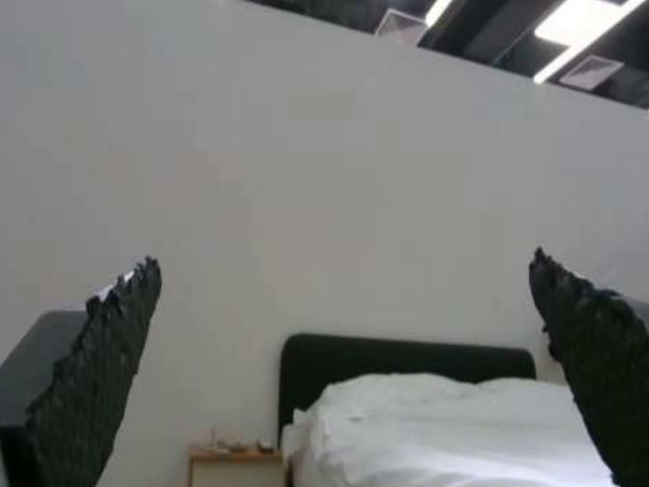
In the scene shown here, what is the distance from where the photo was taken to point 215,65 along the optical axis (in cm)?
235.6

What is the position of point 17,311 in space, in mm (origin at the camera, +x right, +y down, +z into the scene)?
(-1342, 222, 1945)

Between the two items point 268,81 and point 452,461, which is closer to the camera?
point 452,461

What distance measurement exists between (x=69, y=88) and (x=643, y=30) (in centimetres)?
669.9

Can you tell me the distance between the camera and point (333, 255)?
2.436 m

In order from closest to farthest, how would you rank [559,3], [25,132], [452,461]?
[452,461] < [25,132] < [559,3]

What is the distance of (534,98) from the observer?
9.928 feet

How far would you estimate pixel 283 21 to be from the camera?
246.6 centimetres

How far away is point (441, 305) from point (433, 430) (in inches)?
40.65

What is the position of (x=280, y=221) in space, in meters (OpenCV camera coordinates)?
(-0.230, -0.085, 2.365)

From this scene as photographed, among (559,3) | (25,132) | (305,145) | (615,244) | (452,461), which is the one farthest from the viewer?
(559,3)

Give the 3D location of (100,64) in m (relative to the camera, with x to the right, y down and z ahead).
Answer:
(-1.063, -0.637, 2.173)

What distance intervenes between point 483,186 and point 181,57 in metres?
1.795

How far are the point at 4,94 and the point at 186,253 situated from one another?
94.8 cm

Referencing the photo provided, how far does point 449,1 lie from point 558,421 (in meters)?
3.979

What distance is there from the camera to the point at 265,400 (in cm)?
221.9

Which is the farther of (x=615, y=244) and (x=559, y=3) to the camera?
(x=559, y=3)

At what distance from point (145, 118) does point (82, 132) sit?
28.4 cm

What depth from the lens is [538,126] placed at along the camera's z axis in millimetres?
3002

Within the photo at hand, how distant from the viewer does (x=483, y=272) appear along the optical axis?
2721 mm

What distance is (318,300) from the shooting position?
7.793 feet

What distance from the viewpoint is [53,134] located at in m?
2.073

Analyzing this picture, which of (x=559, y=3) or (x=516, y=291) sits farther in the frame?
(x=559, y=3)
